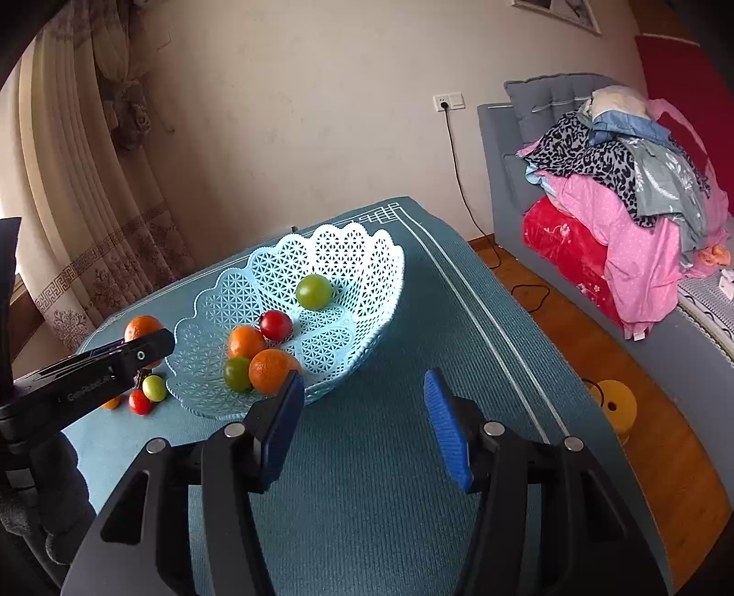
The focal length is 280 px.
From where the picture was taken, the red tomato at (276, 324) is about 23.7 centimeters away.
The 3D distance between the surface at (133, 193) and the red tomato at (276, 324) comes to 134.0 centimeters.
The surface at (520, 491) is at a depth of 4.8 centimeters.
